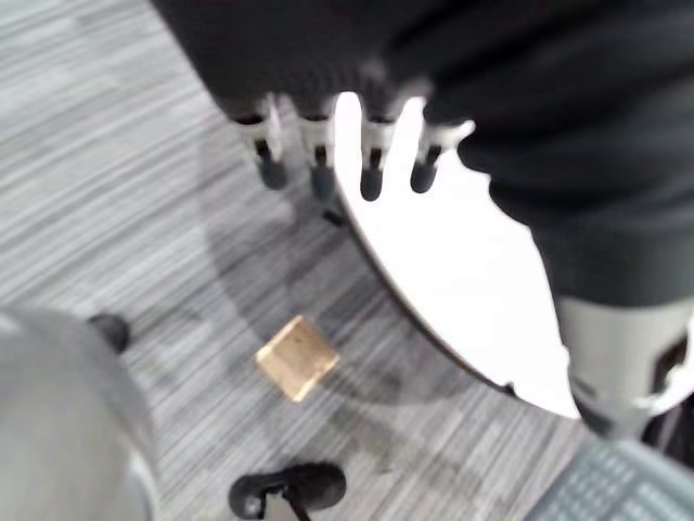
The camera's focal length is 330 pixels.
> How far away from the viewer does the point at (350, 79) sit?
About 2.7 inches
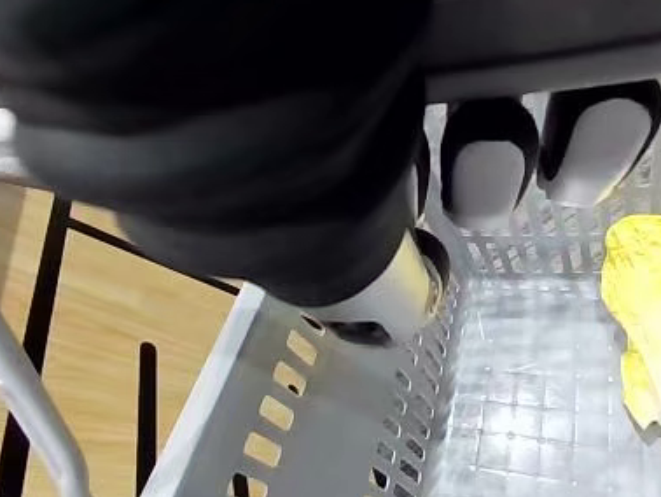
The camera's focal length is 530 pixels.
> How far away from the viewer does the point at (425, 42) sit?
About 2.4 inches
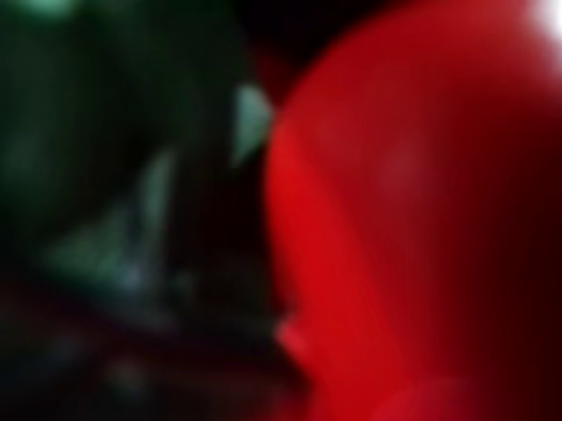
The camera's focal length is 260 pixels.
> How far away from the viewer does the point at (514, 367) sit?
About 1.7 inches
